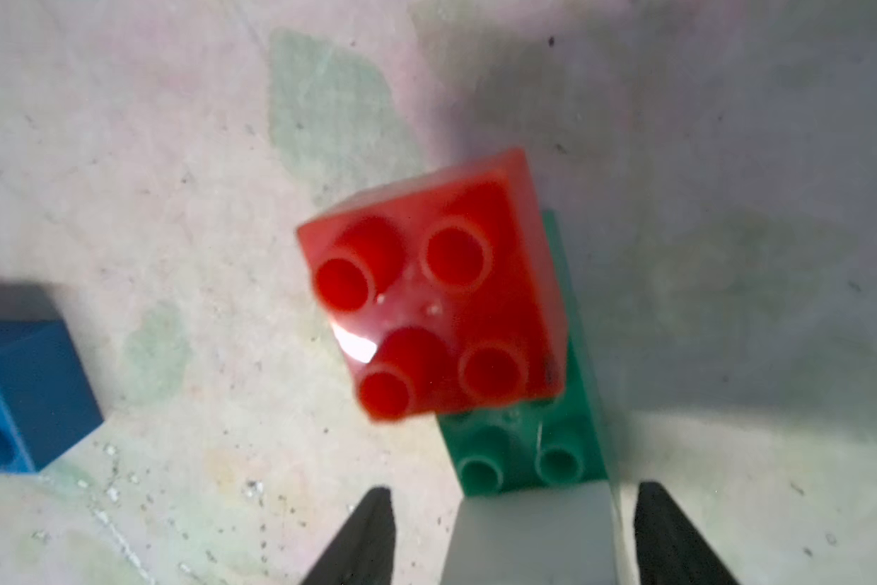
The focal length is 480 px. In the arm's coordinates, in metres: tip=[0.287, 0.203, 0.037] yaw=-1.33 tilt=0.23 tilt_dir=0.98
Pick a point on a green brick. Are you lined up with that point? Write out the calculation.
Green brick: pixel (523, 455)
Where the gripper would land: (503, 492)
Gap right in the image: about 0.004 m
Gap up in the image: about 0.007 m
Image right, in the arm's axes = (cos(yaw), sin(yaw)) = (cos(-1.33), sin(-1.33)) = (0.238, -0.971)
Image up, in the arm's axes = (-sin(yaw), cos(yaw)) = (0.971, 0.238)
Move = gap right * image right + gap up * image up = 0.004 * (0.238, -0.971) + 0.007 * (0.971, 0.238) = (0.008, -0.002) m
Target = tip + move = (0.287, 0.203) + (0.008, -0.002) = (0.295, 0.201) m
Distance to move = sqrt(0.008^2 + (-0.002)^2) = 0.008 m
Lined up (within 0.02 m)? 0.008 < 0.02, so yes
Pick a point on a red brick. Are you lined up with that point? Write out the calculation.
Red brick: pixel (442, 292)
Where the gripper would land: (503, 492)
Gap right in the image: about -0.008 m
Gap up in the image: about 0.045 m
Image right, in the arm's axes = (cos(yaw), sin(yaw)) = (cos(-1.33), sin(-1.33)) = (0.238, -0.971)
Image up, in the arm's axes = (-sin(yaw), cos(yaw)) = (0.971, 0.238)
Move = gap right * image right + gap up * image up = -0.008 * (0.238, -0.971) + 0.045 * (0.971, 0.238) = (0.042, 0.018) m
Target = tip + move = (0.287, 0.203) + (0.042, 0.018) = (0.329, 0.221) m
Distance to move = sqrt(0.042^2 + 0.018^2) = 0.046 m
Lined up (within 0.02 m)? 0.046 >= 0.02, so no
